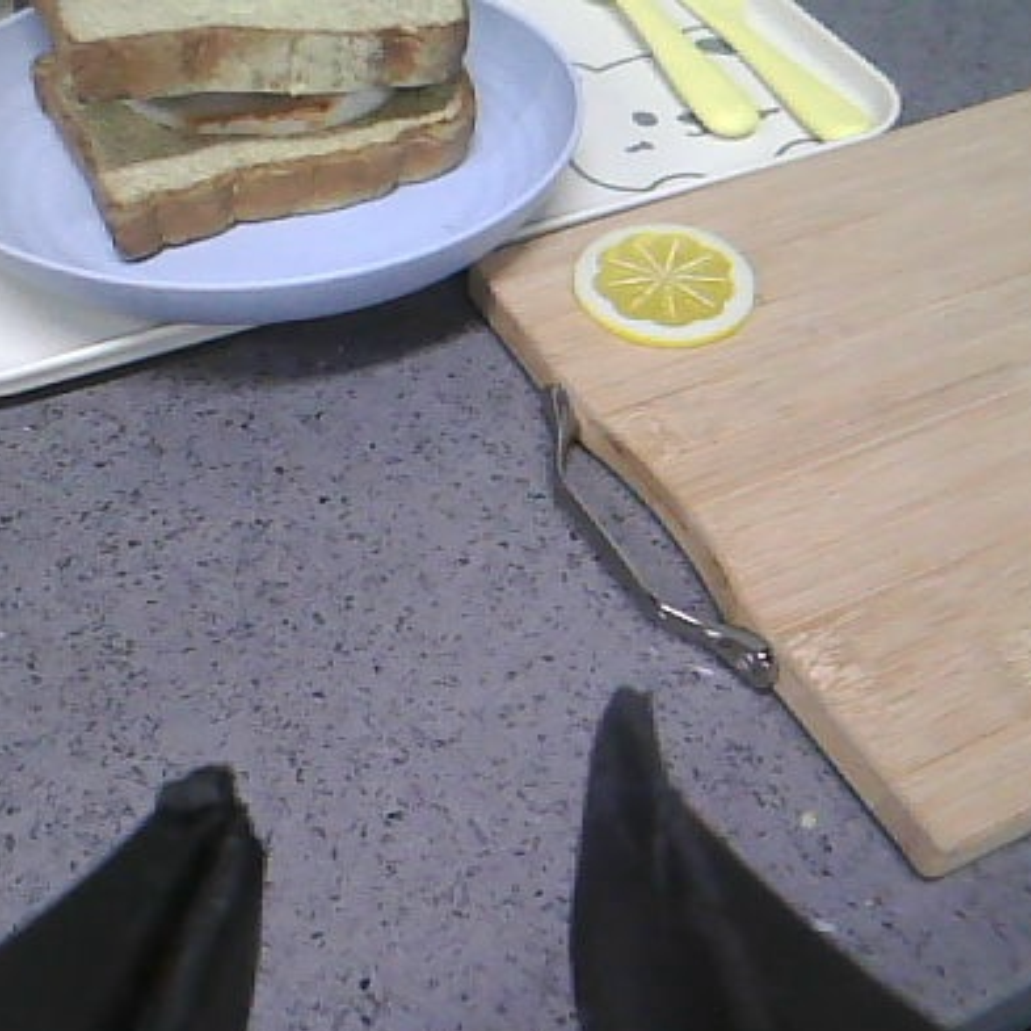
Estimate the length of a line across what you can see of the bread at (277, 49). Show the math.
Physical size ≈ 13.0 cm
Endpoints: (56, 49), (463, 49)
Size in pixels = 463 - 56 = 407 px
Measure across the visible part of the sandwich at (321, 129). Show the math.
Physical size ≈ 14.1 cm
Endpoints: (59, 129), (473, 129)
Size in pixels = 473 - 59 = 414 px
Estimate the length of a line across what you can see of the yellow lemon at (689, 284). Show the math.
Physical size ≈ 5.6 cm
Endpoints: (575, 284), (754, 284)
Size in pixels = 754 - 575 = 179 px
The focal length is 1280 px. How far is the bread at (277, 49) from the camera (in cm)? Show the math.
Depth = focal length × physical size / size in pixels = 1280 × 13.0 / 407 = 40.9 cm
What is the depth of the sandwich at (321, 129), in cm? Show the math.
Depth = focal length × physical size / size in pixels = 1280 × 14.1 / 414 = 43.6 cm
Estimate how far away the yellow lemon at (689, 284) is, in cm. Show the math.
Depth = focal length × physical size / size in pixels = 1280 × 5.6 / 179 = 40.0 cm
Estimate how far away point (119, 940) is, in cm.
8.6
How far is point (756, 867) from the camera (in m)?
0.30
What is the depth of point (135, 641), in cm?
34.2
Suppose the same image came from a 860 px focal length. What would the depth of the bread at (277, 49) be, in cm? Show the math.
Depth = focal length × physical size / size in pixels = 860 × 13.0 / 407 = 27.5 cm
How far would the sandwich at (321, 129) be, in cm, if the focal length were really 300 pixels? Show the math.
Depth = focal length × physical size / size in pixels = 300 × 14.1 / 414 = 10.2 cm
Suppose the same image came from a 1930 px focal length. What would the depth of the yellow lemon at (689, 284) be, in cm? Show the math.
Depth = focal length × physical size / size in pixels = 1930 × 5.6 / 179 = 60.4 cm
